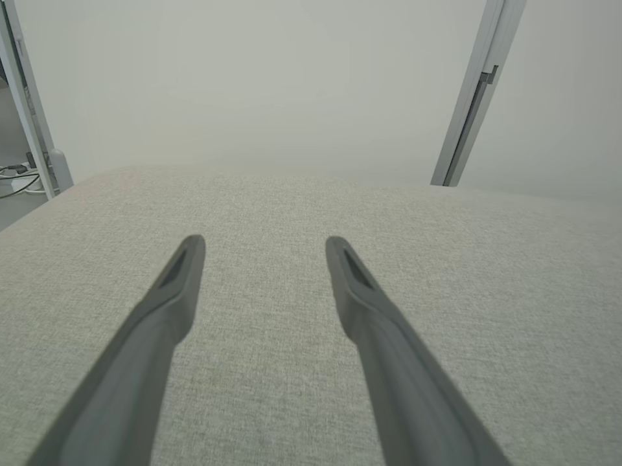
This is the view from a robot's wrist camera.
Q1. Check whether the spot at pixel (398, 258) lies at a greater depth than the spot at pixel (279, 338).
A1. yes

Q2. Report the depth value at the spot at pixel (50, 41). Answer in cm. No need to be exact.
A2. The scene depth at the spot at pixel (50, 41) is 66 cm.

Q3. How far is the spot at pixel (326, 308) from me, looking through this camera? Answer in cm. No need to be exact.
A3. The spot at pixel (326, 308) is at a depth of 24 cm.

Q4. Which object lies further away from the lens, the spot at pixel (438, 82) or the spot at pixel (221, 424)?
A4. Of the two, the spot at pixel (438, 82) and the spot at pixel (221, 424), the farther is the spot at pixel (438, 82).

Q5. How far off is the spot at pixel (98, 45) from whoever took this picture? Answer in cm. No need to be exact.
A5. Relative to the camera, the spot at pixel (98, 45) sits at a depth of 66 cm.

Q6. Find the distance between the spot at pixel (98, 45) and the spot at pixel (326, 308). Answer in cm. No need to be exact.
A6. The distance of the spot at pixel (98, 45) from the spot at pixel (326, 308) is about 81 cm.

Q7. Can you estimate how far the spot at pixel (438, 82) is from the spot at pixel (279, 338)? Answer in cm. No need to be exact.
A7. Straight-line distance, the spot at pixel (279, 338) to the spot at pixel (438, 82): 66 cm.

